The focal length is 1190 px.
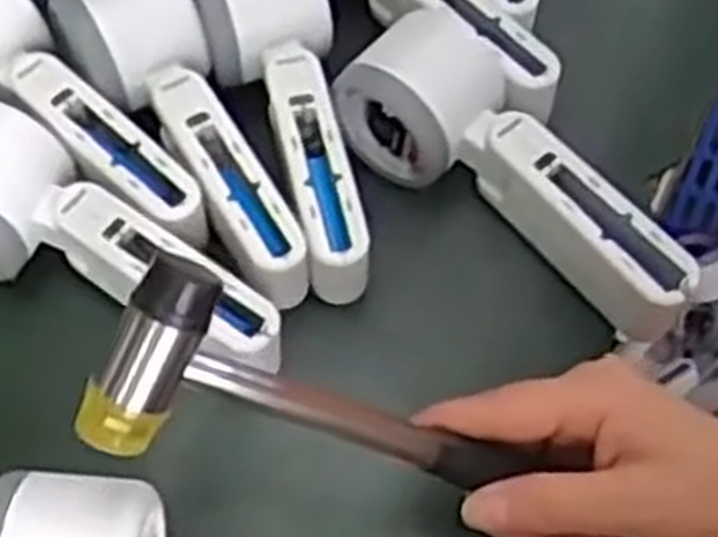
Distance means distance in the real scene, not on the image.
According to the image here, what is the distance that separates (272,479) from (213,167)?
0.408 ft

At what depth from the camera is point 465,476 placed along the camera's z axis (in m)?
0.407

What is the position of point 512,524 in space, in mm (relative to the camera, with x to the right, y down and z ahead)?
(51, 86, 398)

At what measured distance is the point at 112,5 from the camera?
0.503 m

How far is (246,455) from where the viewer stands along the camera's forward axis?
454mm

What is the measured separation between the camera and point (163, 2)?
19.93 inches

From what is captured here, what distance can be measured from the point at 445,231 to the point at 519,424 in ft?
0.418

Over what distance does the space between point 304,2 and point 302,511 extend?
0.718ft

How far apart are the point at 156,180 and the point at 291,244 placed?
62 mm

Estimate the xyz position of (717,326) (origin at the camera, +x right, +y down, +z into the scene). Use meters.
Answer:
(0.367, 0.060, 1.215)

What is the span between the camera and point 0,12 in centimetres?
50.8

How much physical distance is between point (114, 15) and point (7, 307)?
12.9cm

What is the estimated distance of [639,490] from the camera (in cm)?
38.7

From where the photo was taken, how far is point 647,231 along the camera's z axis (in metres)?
0.459

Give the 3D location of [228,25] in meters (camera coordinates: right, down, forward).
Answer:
(-0.055, -0.103, 0.507)

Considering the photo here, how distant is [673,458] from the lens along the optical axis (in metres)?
0.393

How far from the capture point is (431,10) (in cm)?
51.2

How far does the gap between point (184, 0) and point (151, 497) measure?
21.3cm
